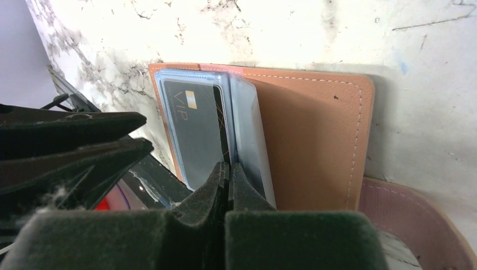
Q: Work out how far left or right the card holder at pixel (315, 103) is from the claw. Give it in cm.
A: right 3.5
